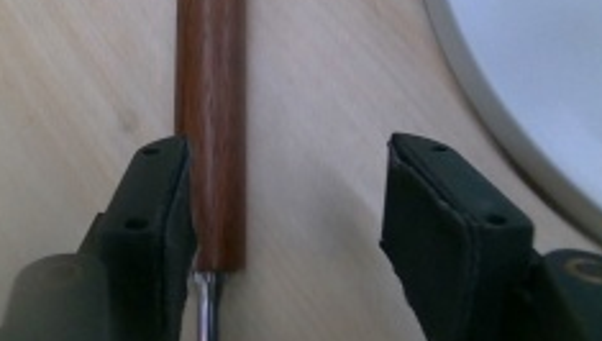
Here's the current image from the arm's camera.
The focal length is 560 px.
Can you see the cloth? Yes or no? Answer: no
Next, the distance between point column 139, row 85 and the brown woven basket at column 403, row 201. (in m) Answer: not visible
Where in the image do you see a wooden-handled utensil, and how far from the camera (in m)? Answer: column 211, row 32, 0.134m
